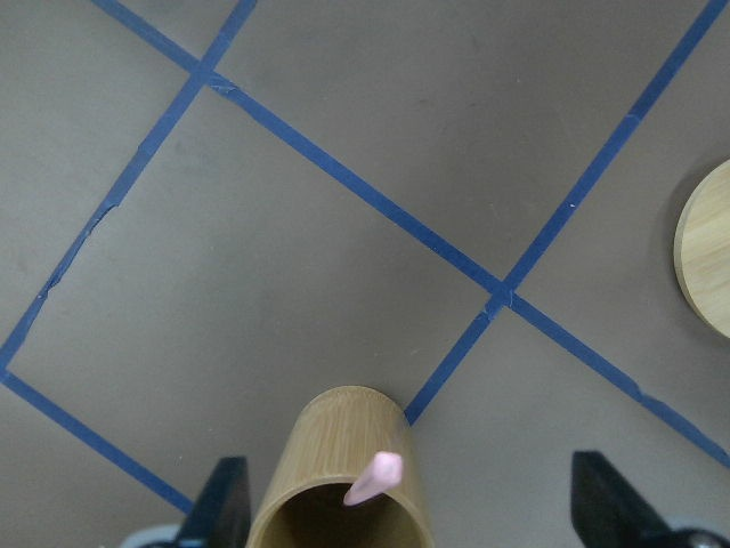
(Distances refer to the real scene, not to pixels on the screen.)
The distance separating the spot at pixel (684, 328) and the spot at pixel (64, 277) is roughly 405 mm.
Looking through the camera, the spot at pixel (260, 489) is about 353 mm away.
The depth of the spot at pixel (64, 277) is 344 mm.
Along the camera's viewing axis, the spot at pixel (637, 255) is 337 mm out.
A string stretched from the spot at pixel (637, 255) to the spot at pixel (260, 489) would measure 290 mm.
